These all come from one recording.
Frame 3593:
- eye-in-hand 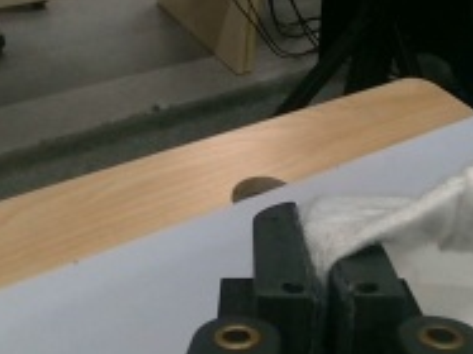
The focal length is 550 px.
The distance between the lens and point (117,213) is 15.4 inches.
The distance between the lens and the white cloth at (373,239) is 3.7 inches.
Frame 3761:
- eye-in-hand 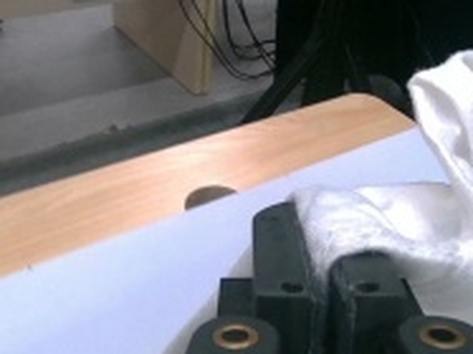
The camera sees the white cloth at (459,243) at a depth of 4.4 inches.
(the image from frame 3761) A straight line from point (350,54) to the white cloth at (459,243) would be 53.4 inches long.
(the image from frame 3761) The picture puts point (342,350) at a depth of 3.1 inches.
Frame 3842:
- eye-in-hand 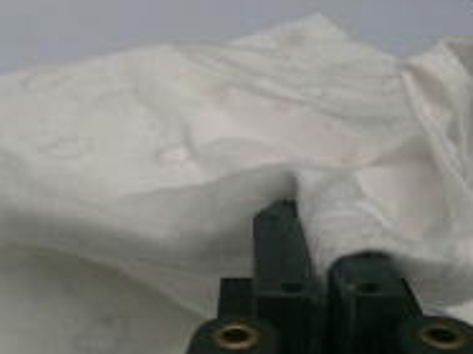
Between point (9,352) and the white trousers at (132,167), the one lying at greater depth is the white trousers at (132,167).
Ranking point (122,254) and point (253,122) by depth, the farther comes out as point (253,122).
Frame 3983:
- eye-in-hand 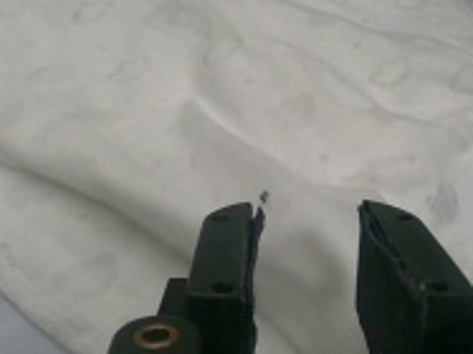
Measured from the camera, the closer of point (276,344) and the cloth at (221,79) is point (276,344).
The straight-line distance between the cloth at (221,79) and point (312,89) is 1.4 inches.
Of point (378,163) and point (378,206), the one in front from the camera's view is point (378,206).
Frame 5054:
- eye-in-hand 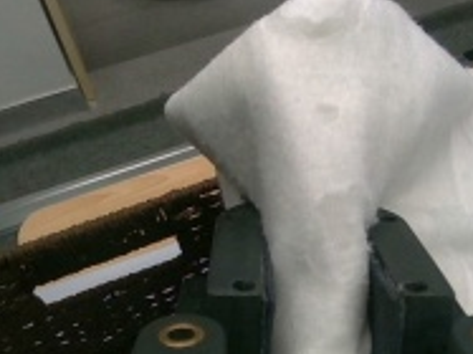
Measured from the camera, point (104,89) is 60.8 inches away.
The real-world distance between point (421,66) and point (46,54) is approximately 54.0 inches.
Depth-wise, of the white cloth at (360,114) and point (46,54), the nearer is the white cloth at (360,114).
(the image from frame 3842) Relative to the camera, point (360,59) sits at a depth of 12.9 inches.
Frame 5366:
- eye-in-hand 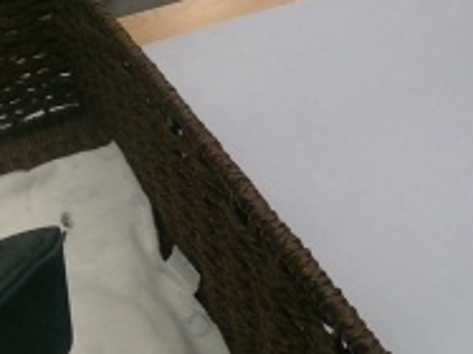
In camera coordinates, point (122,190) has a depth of 12.0 inches.
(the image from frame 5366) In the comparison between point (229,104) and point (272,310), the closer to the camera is point (272,310).
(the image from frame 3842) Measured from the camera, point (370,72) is 12.4 inches away.
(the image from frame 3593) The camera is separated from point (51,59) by 66.6 inches.
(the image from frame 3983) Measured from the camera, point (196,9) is 10.4 inches away.
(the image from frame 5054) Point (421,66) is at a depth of 4.7 inches.
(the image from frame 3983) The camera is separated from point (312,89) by 8.6 inches.
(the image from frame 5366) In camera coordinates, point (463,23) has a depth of 18.4 inches.
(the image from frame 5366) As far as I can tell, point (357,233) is 12.0 inches from the camera.
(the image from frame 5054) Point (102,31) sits 68.1 inches from the camera.
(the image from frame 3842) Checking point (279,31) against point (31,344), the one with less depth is point (31,344).
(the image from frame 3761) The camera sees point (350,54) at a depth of 55.4 inches.
